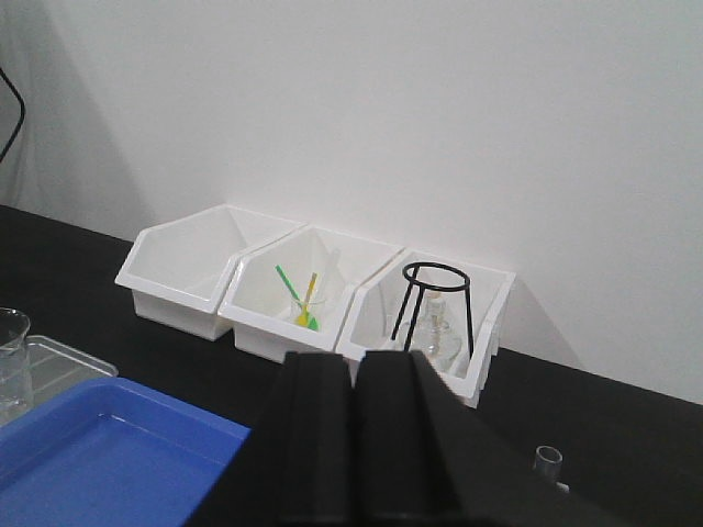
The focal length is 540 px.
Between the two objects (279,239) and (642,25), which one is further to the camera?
(279,239)

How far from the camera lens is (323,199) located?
2.696ft

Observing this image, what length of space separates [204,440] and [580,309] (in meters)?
0.493

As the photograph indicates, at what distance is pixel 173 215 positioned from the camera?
94.9 centimetres

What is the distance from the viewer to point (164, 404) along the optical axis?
1.710 feet

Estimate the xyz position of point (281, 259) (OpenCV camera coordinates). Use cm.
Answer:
(-9.3, 1.8, 75.0)

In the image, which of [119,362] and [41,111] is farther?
[41,111]

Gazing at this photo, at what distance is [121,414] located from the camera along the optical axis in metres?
0.539

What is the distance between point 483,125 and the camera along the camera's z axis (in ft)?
2.298

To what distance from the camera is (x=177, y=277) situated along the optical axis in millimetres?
795

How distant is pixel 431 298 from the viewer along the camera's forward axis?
2.131 ft

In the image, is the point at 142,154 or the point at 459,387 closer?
the point at 459,387

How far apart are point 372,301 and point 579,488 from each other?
0.284m

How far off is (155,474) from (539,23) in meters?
0.630

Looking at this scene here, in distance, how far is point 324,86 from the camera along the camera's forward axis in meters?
0.772

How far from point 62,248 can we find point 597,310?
0.848m

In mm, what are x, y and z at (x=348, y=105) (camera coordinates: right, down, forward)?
(0, -198, 765)

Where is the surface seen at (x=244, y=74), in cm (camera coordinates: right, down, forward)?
(-15.6, -25.9, 81.7)

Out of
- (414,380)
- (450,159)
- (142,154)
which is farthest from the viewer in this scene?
(142,154)

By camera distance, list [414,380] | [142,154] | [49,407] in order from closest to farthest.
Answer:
1. [414,380]
2. [49,407]
3. [142,154]

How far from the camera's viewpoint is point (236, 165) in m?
0.866

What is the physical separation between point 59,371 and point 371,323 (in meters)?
0.354

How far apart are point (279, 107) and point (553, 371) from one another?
0.534 metres
